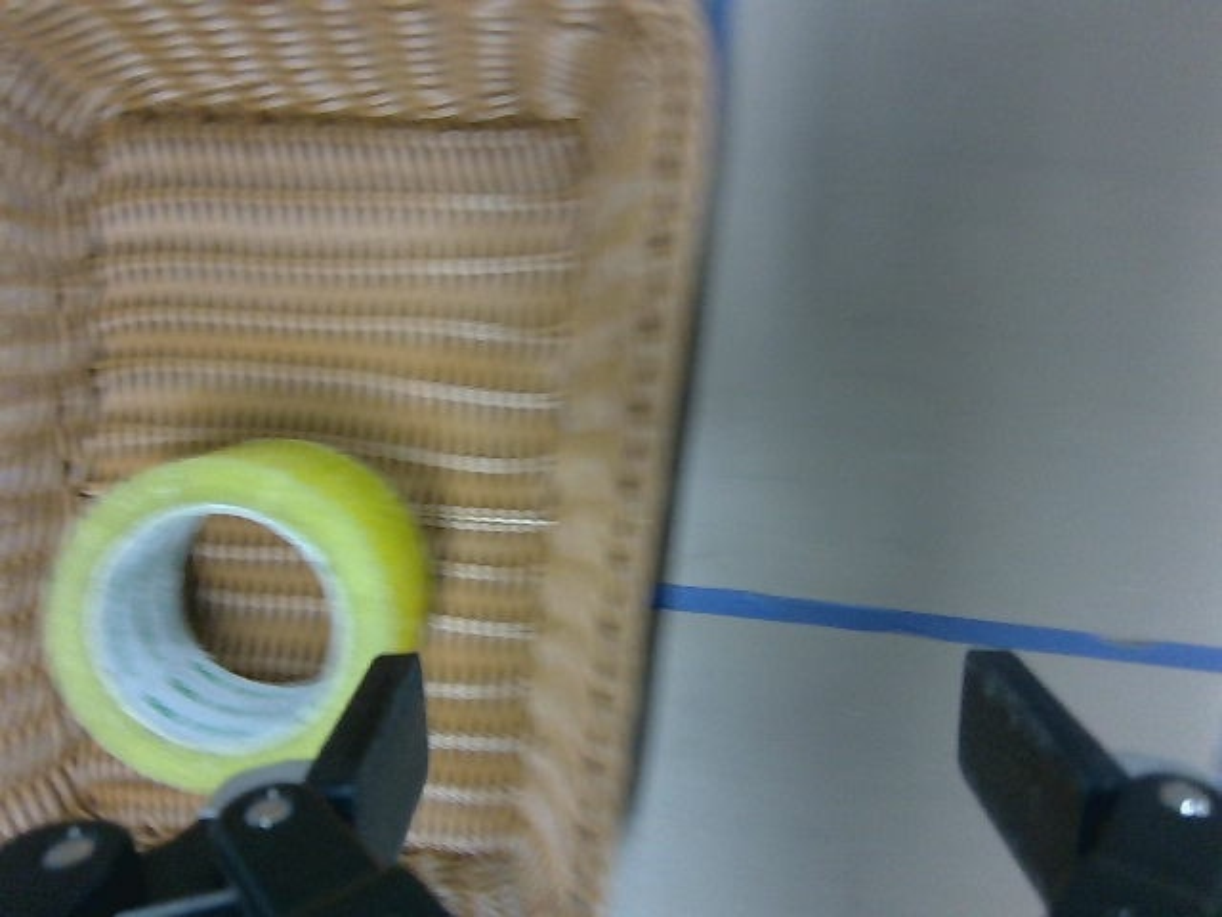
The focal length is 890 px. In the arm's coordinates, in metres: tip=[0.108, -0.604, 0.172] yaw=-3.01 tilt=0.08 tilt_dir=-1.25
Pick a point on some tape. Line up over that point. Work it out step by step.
Tape: at (138, 679)
Going straight down, the gripper lands at: (676, 505)
Error right in the image ~ -0.171 m
Error up in the image ~ -0.045 m
Image right, in the arm's axes = (cos(yaw), sin(yaw)) = (cos(-3.01), sin(-3.01)) = (-0.991, -0.131)
Image up, in the arm's axes = (-sin(yaw), cos(yaw)) = (0.131, -0.991)
Move = error right * image right + error up * image up = -0.171 * (-0.991, -0.131) + (-0.045) * (0.131, -0.991) = (0.164, 0.067) m
Target = tip + move = (0.108, -0.604) + (0.164, 0.067) = (0.272, -0.537) m
Distance to move = sqrt(0.164**2 + 0.067**2) = 0.177 m
Lined up before the move (within 0.02 m)? 0.177 >= 0.02, so no
